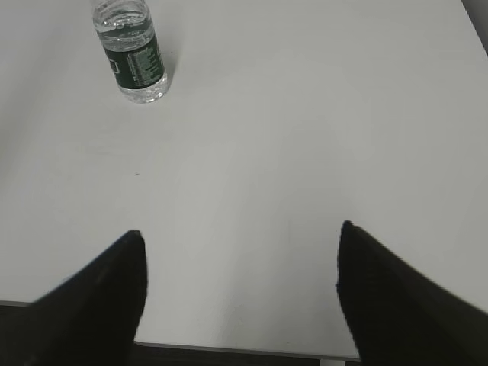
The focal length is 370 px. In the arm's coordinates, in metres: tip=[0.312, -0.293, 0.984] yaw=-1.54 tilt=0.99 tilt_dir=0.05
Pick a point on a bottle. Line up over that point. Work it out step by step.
Bottle: at (132, 52)
Spot straight below the gripper: (245, 345)
Error right in the picture ≈ -0.116 m
Error up in the picture ≈ 0.284 m
Picture right, in the arm's axes = (cos(yaw), sin(yaw)) = (cos(-1.54), sin(-1.54)) = (0.031, -1.000)
Picture up, in the arm's axes = (-sin(yaw), cos(yaw)) = (1.000, 0.031)
Move = error right × picture right + error up × picture up = -0.116 × (0.031, -1.000) + 0.284 × (1.000, 0.031) = (0.280, 0.125) m
Target = tip + move = (0.312, -0.293) + (0.280, 0.125) = (0.592, -0.168) m
Length of the move = √(0.280² + 0.125²) = 0.307 m
Already lined up (within 0.02 m)? 0.307 ≥ 0.02, so no
